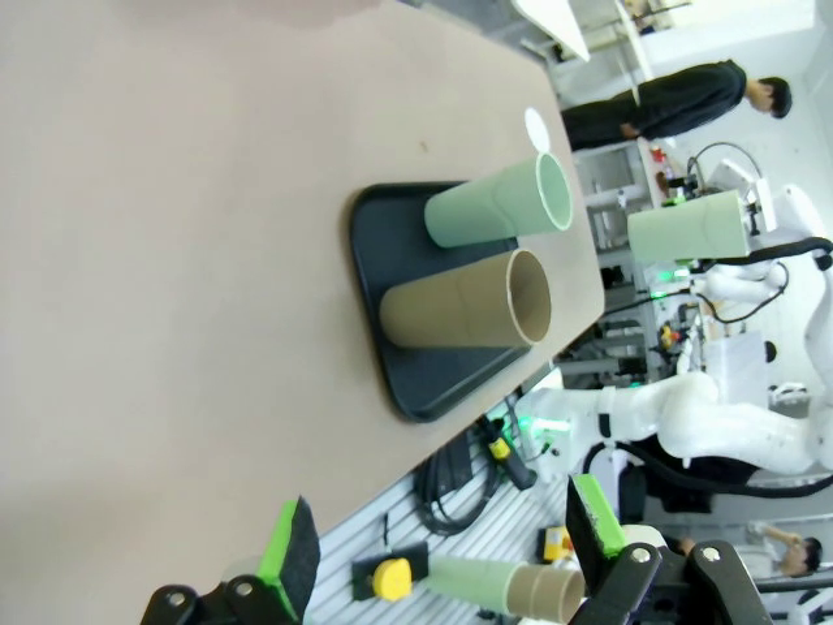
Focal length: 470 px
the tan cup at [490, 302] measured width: 7 cm
